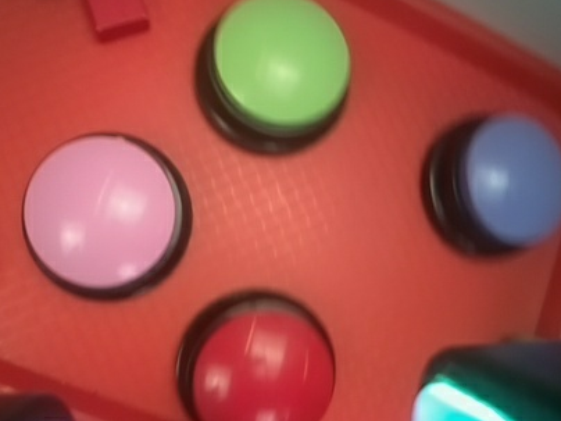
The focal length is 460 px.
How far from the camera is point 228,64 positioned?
0.231m

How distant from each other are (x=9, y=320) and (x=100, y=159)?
0.323 feet

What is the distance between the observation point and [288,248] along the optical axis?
257 mm

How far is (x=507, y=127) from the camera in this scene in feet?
0.853

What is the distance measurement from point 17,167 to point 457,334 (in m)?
0.266

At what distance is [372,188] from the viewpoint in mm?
272

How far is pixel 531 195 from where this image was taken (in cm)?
25.6

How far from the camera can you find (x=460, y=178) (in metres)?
0.256

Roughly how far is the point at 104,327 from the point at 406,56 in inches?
9.27

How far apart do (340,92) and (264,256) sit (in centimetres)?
9.5

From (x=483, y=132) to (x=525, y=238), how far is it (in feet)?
0.206

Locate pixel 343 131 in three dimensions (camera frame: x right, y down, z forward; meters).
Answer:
(0.037, -0.046, 0.273)

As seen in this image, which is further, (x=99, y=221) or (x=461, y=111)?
(x=461, y=111)

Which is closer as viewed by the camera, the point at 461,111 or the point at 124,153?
the point at 124,153

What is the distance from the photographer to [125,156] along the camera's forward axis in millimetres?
214

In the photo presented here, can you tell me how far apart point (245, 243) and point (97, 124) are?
0.102 m

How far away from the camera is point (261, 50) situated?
0.765 feet

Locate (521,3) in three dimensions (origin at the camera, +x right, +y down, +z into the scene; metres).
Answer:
(0.136, -0.117, 0.265)

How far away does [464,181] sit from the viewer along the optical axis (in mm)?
254

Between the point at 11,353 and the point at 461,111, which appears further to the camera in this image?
the point at 461,111

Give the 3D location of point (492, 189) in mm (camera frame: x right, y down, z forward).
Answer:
(115, -12, 253)
